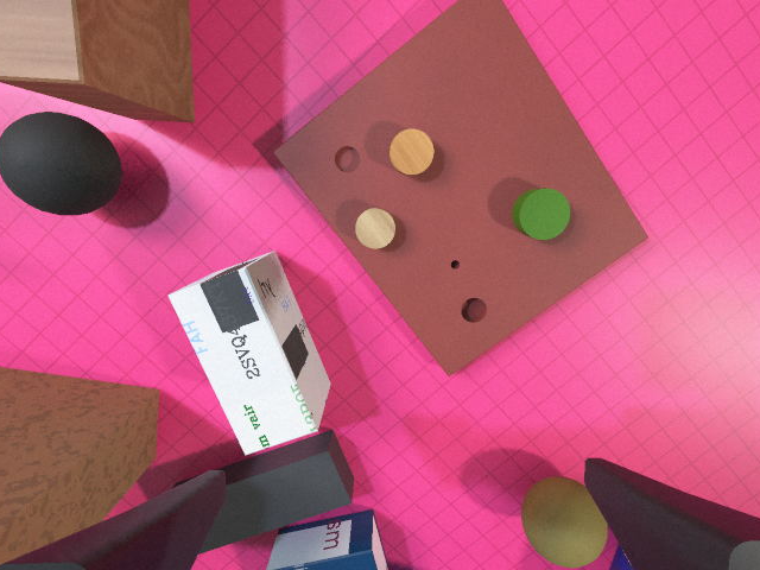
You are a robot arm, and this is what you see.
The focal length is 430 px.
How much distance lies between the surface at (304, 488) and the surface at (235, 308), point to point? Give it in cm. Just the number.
10.2
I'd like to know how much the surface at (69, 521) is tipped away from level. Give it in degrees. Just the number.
90
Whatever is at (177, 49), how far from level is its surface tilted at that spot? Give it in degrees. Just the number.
90
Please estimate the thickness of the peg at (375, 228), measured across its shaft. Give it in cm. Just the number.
1.7
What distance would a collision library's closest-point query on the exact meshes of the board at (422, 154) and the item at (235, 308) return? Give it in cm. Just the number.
2.9
